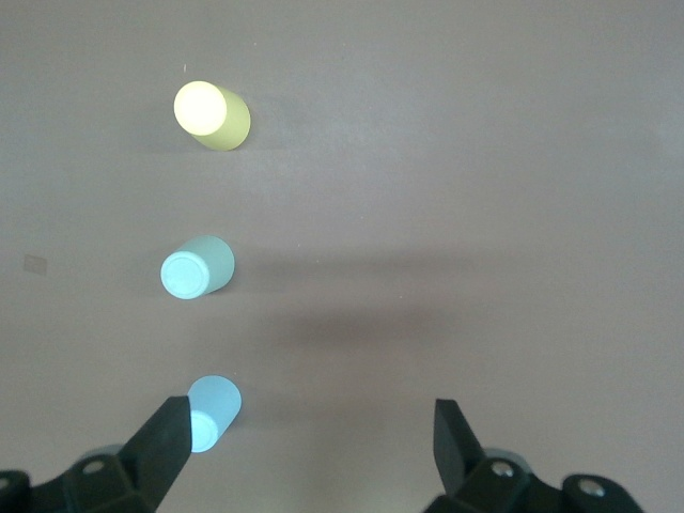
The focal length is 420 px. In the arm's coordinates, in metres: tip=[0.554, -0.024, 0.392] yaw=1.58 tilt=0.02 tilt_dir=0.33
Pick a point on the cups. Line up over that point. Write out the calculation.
Cups: pixel (197, 267)
Spot straight below the gripper: (331, 262)
Offset right in the image ≈ -0.152 m
Offset up in the image ≈ 0.009 m
Image right, in the arm's axes = (cos(yaw), sin(yaw)) = (cos(1.58), sin(1.58)) = (-0.009, 1.000)
Image up, in the arm's axes = (-sin(yaw), cos(yaw)) = (-1.000, -0.009)
Move = offset right · image right + offset up · image up = -0.152 · (-0.009, 1.000) + 0.009 · (-1.000, -0.009) = (-0.008, -0.152) m
Goal = tip + move = (0.554, -0.024) + (-0.008, -0.152) = (0.546, -0.176) m
Distance to move = √((-0.008)² + (-0.152)²) = 0.152 m
Lined up before the move (within 0.02 m)? 0.152 ≥ 0.02, so no
